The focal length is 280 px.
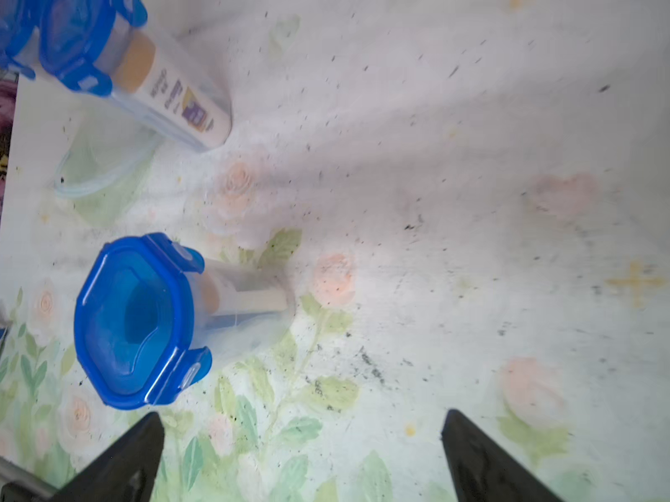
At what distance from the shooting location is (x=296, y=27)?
0.307m

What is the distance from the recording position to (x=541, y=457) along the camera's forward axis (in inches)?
8.15

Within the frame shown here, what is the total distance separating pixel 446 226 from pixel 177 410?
1.081 feet

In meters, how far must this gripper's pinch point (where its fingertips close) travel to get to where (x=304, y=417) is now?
0.186

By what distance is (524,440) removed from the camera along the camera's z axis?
21.1 centimetres

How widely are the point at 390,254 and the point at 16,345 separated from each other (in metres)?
0.613

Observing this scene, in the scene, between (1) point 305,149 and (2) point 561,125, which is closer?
(2) point 561,125

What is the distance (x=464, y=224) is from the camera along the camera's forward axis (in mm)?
238

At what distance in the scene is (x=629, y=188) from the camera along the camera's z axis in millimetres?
214

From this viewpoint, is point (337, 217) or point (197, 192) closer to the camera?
point (337, 217)

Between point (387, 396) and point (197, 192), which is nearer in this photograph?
point (387, 396)

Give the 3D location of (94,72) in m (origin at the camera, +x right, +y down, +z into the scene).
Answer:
(-0.174, -0.120, 0.187)

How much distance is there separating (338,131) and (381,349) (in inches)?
7.59

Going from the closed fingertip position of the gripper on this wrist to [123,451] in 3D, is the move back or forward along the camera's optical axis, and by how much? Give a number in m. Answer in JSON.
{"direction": "back", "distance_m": 0.025}

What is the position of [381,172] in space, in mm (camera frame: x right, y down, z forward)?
(40, -65, 262)

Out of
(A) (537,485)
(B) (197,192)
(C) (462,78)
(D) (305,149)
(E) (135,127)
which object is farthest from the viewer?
(E) (135,127)

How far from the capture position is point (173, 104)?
0.250 m

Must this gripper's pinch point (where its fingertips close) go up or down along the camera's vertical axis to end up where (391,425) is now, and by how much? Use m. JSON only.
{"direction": "down", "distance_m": 0.080}

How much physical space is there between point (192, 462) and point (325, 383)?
17.9cm

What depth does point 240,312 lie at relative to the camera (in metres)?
0.185

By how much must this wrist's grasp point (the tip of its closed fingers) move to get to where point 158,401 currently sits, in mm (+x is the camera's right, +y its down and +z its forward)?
(-79, 17, 38)

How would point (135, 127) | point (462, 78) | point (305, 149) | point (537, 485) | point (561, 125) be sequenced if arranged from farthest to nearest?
point (135, 127), point (305, 149), point (462, 78), point (561, 125), point (537, 485)

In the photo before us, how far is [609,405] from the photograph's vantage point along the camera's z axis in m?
0.202

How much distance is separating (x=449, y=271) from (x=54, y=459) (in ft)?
1.864

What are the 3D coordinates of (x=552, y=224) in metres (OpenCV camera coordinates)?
(0.153, -0.017, 0.223)

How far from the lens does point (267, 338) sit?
0.246 m

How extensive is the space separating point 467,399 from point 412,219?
137 mm
